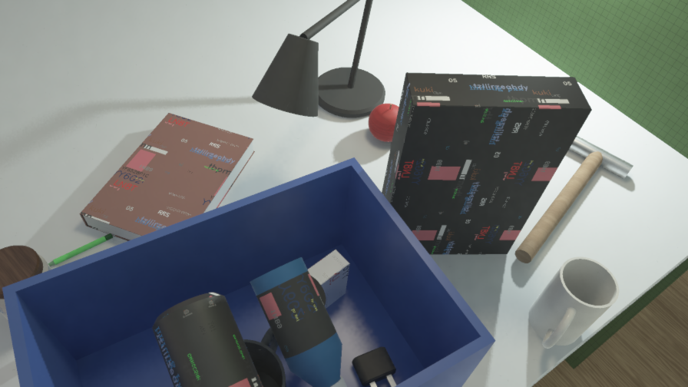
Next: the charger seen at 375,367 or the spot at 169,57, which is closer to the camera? The charger seen at 375,367
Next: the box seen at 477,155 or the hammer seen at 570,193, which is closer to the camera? The box
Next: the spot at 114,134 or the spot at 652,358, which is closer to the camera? The spot at 114,134
